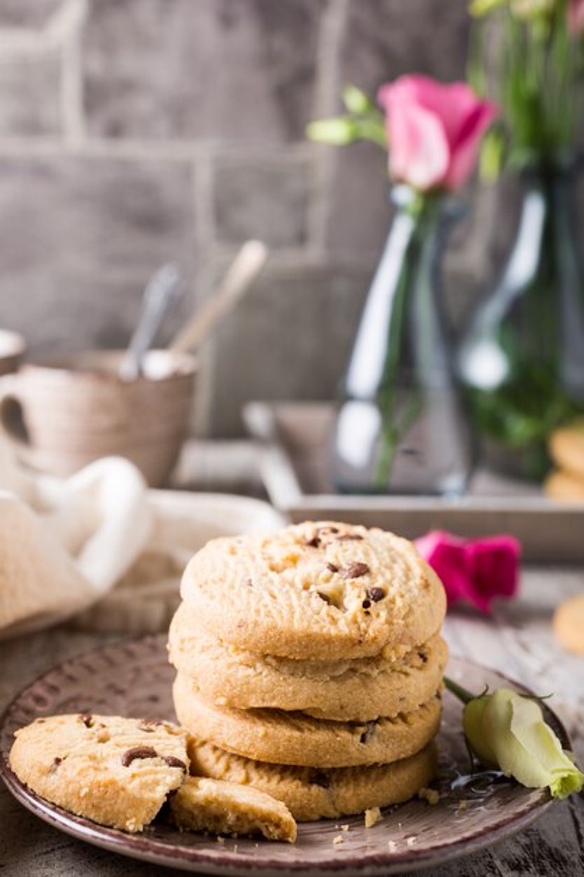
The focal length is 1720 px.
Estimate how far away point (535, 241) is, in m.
0.846
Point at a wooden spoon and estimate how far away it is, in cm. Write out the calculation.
Position in the image: (223, 297)
Edges: (179, 352), (263, 244)
Apparent span = √((263 - 179)² + (352 - 244)²) = 137 px
Real span ≈ 6.9 cm
Depth = focal length · real span / apparent span = 1720 · 6.9 / 137 = 86.6 cm
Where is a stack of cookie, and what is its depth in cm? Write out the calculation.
Position in the image: (313, 666)
Edges: (259, 537), (369, 806)
Apparent span = √((369 - 259)² + (806 - 537)²) = 291 px
Real span ≈ 9.3 cm
Depth = focal length · real span / apparent span = 1720 · 9.3 / 291 = 55.0 cm
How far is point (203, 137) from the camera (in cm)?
93.9
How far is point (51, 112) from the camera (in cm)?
92.6
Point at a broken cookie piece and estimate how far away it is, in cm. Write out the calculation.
Position in the image: (102, 765)
Edges: (10, 754), (184, 775)
Apparent span = √((184 - 10)² + (775 - 754)²) = 175 px
Real span ≈ 5.4 cm
Depth = focal length · real span / apparent span = 1720 · 5.4 / 175 = 53.1 cm
